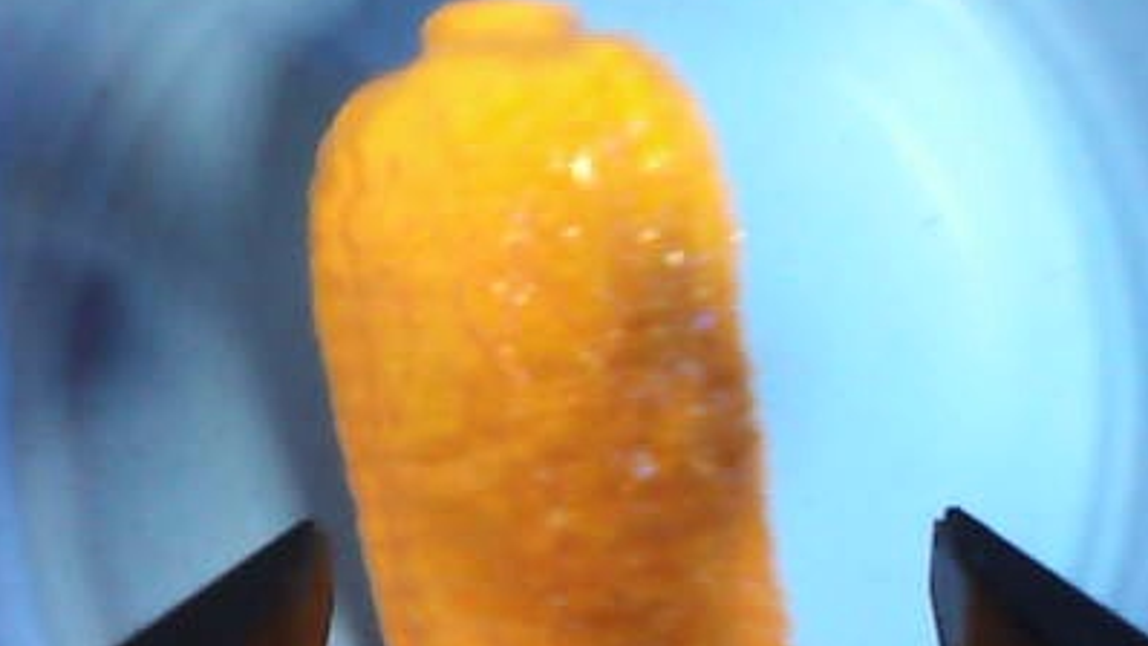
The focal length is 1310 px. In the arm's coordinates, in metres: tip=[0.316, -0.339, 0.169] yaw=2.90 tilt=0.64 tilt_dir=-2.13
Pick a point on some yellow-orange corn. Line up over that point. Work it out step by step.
Yellow-orange corn: at (558, 471)
Going straight down, the gripper lands at: (586, 555)
Error right in the image: about -0.004 m
Error up in the image: about 0.009 m
Image right, in the arm's axes = (cos(yaw), sin(yaw)) = (cos(2.90), sin(2.90)) = (-0.971, 0.239)
Image up, in the arm's axes = (-sin(yaw), cos(yaw)) = (-0.239, -0.971)
Move = error right * image right + error up * image up = -0.004 * (-0.971, 0.239) + 0.009 * (-0.239, -0.971) = (0.002, -0.010) m
New position = tip + move = (0.316, -0.339) + (0.002, -0.010) = (0.318, -0.349) m
Length of the move = sqrt(0.002^2 + (-0.010)^2) = 0.010 m
Lined up already (within 0.02 m)? 0.010 < 0.02, so yes
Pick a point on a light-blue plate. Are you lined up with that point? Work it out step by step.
Light-blue plate: at (1048, 263)
Going straight down, the gripper lands at: (586, 555)
Error right in the image: about 0.114 m
Error up in the image: about 0.059 m
Image right, in the arm's axes = (cos(yaw), sin(yaw)) = (cos(2.90), sin(2.90)) = (-0.971, 0.239)
Image up, in the arm's axes = (-sin(yaw), cos(yaw)) = (-0.239, -0.971)
Move = error right * image right + error up * image up = 0.114 * (-0.971, 0.239) + 0.059 * (-0.239, -0.971) = (-0.125, -0.030) m
New position = tip + move = (0.316, -0.339) + (-0.125, -0.030) = (0.191, -0.369) m
Length of the move = sqrt((-0.125)^2 + (-0.030)^2) = 0.129 m
Lined up (within 0.02 m)? 0.129 >= 0.02, so no
